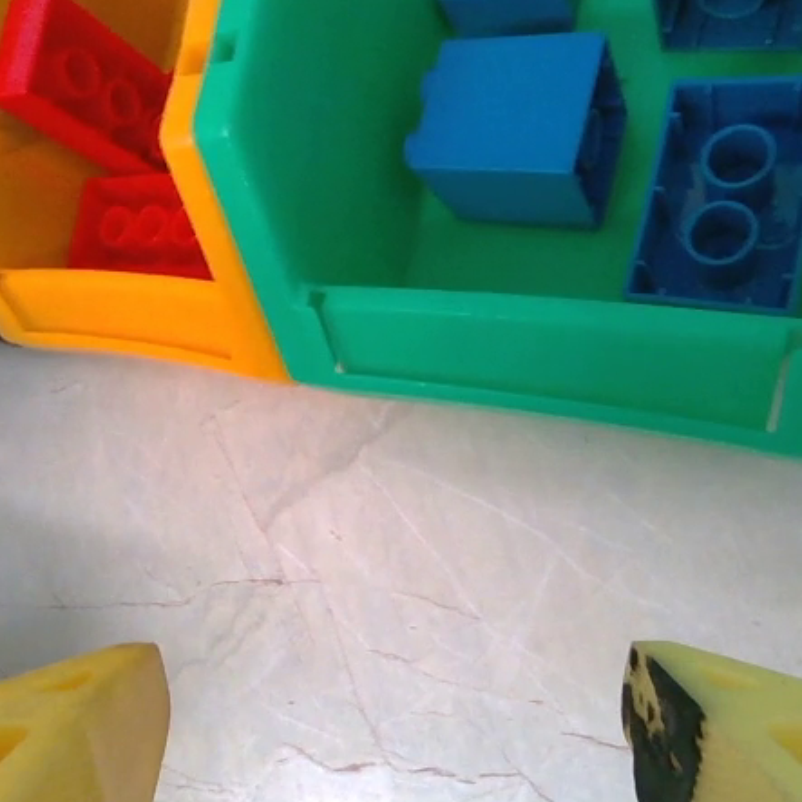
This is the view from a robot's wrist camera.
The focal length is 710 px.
Up or down: where is the blue lego at <518, 138> in the image relative to the green container at <388, 295>?
Up
Against the blue lego at <518, 138>, is the green container at <388, 295> positioned right or left in this shot?
Left
What sideways direction in this view does the blue brick at <482, 2> need to be moved for it to be in line with the gripper?
Left
